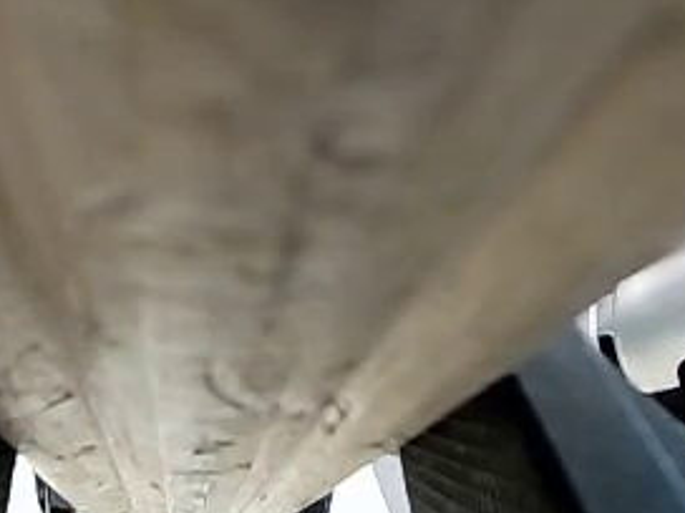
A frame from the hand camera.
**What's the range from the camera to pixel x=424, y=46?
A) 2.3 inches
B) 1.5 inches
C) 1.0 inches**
B

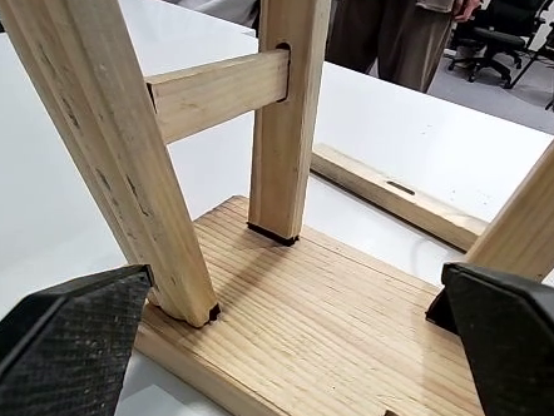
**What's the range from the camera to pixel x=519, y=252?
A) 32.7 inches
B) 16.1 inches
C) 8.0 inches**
C

